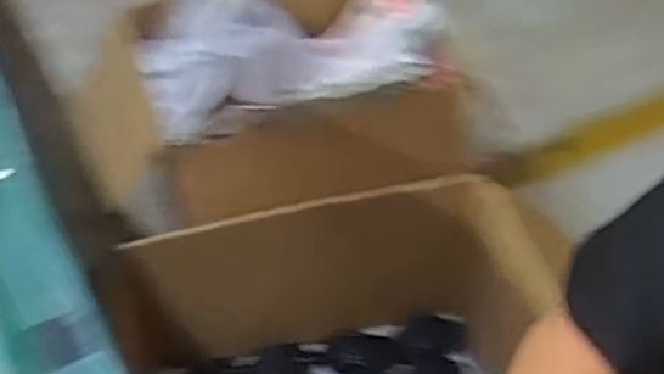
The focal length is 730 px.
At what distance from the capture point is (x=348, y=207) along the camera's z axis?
3.135ft

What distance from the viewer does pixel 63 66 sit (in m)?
1.773

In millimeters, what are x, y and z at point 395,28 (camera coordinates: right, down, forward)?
(105, -264, 1293)

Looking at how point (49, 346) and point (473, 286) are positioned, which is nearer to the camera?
point (49, 346)

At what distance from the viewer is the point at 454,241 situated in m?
1.038

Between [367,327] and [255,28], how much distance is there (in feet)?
1.691

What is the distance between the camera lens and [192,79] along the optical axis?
1.169 m

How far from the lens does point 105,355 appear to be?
393 millimetres

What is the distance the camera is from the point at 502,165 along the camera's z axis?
5.111ft

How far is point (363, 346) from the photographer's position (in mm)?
1135

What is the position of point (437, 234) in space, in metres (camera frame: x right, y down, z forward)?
(0.143, 0.067, 1.020)

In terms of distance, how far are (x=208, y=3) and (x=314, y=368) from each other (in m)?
0.602

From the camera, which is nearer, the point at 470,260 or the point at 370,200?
the point at 370,200

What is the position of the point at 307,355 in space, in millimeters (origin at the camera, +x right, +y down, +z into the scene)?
(-38, 259, 1108)

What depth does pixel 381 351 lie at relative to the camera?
113.4 centimetres

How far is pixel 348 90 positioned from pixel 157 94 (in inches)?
14.34

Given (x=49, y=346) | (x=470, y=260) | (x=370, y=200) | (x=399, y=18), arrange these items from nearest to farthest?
(x=49, y=346) → (x=370, y=200) → (x=470, y=260) → (x=399, y=18)

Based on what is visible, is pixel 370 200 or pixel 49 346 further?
pixel 370 200

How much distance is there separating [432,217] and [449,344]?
0.254m

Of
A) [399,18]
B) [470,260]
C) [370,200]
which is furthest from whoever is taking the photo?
[399,18]

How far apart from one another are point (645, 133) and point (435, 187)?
925mm

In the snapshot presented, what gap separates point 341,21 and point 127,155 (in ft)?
1.501

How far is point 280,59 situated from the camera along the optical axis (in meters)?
1.271
